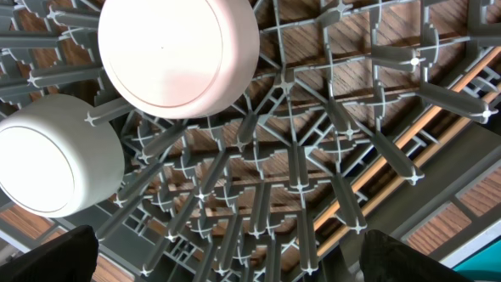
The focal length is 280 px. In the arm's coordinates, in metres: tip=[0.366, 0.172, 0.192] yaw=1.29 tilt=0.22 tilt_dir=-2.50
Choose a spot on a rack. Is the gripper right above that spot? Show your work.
Rack: at (297, 160)
Spot straight below the gripper: (262, 121)
Offset right in the picture: about 0.034 m
Offset up in the picture: about -0.029 m
Picture right, in the arm's axes = (cos(yaw), sin(yaw)) = (cos(1.29), sin(1.29)) = (0.277, 0.961)
Picture up, in the arm's axes = (-sin(yaw), cos(yaw)) = (-0.961, 0.277)
Move = offset right * picture right + offset up * picture up = 0.034 * (0.277, 0.961) + (-0.029) * (-0.961, 0.277) = (0.037, 0.025) m
Goal = tip + move = (0.366, 0.172) + (0.037, 0.025) = (0.403, 0.197) m
Distance to move = sqrt(0.037^2 + 0.025^2) = 0.045 m
Lined up (within 0.02 m)? 0.045 >= 0.02, so no
